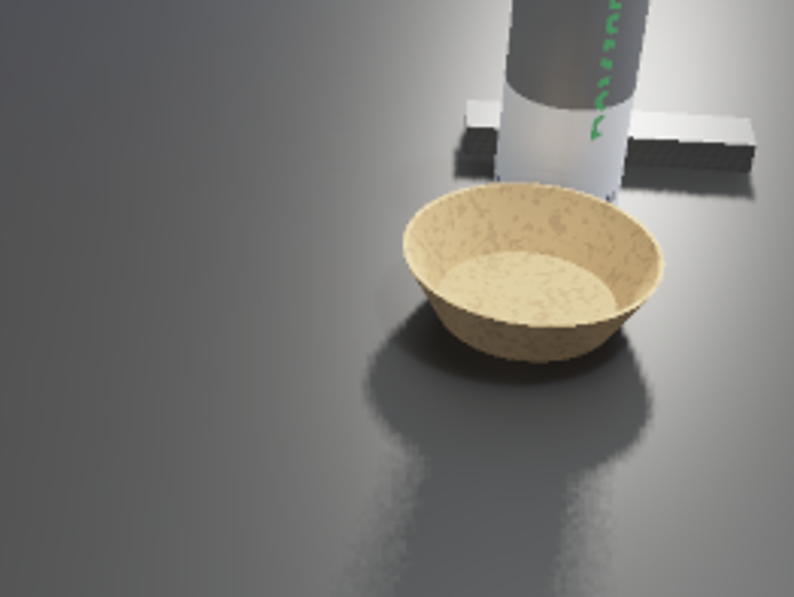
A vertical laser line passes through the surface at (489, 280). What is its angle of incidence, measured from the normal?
around 0°
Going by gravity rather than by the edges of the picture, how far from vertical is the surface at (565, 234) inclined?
around 29°
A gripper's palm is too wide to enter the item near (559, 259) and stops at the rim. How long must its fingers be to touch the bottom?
around 2.4 centimeters
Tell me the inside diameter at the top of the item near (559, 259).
around 9.5 centimeters
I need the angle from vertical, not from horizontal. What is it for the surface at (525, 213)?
around 28°
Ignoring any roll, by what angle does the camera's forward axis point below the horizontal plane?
around 35°
